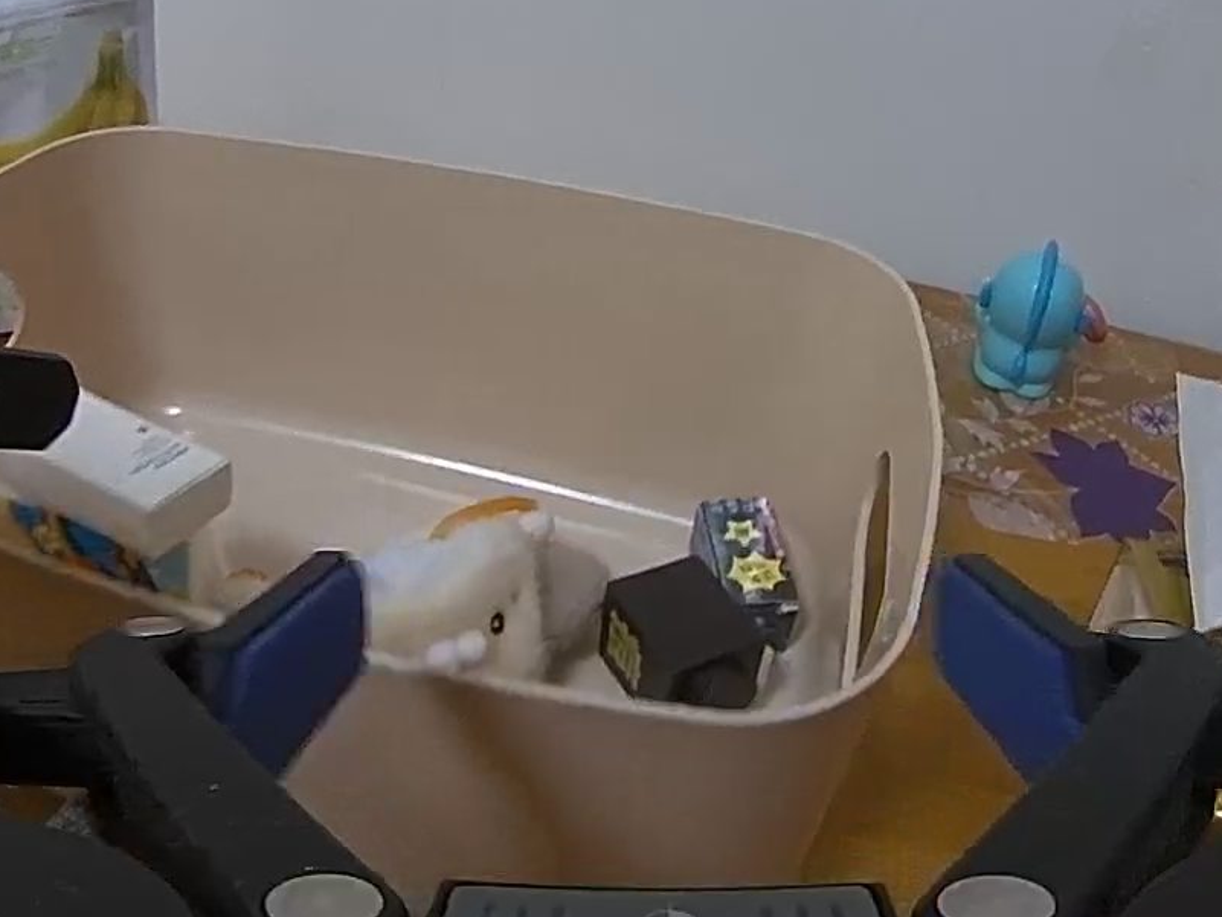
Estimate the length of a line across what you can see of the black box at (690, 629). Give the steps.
Real size: about 4.7 cm
Opposite edges: (601, 617), (761, 640)
Size in pixels = sqrt((761 - 601)^2 + (640 - 617)^2) = 162 px
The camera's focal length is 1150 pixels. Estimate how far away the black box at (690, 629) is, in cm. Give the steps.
Distance = focal length * real size / size in pixels = 1150 * 4.7 / 162 = 33.4 cm
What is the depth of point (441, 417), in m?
0.41
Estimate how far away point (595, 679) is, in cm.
33.0
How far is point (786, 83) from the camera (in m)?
0.57
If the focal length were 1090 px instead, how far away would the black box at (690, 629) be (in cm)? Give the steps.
Distance = focal length * real size / size in pixels = 1090 * 4.7 / 162 = 31.6 cm
